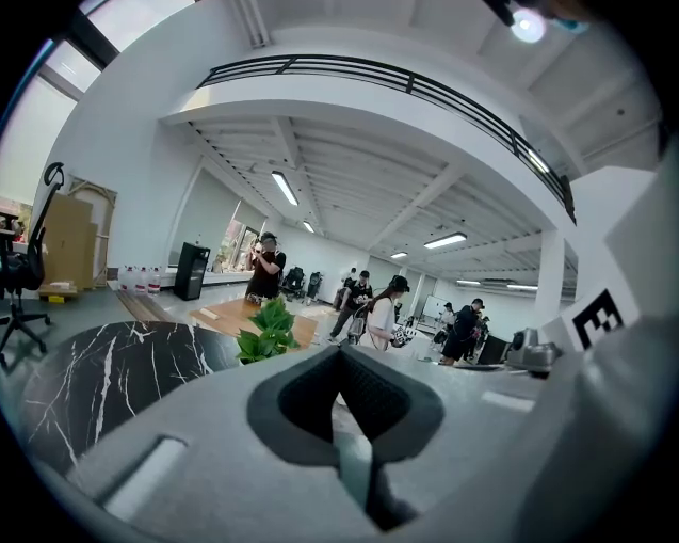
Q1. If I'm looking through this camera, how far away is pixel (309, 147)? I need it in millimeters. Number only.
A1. 1842

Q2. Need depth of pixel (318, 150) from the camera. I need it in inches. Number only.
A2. 74.3

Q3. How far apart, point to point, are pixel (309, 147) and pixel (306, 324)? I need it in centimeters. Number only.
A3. 230.7

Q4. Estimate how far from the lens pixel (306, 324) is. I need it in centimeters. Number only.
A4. 183.9

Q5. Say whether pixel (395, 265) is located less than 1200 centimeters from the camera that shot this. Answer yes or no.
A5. Yes.

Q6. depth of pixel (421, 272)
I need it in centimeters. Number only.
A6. 480.3

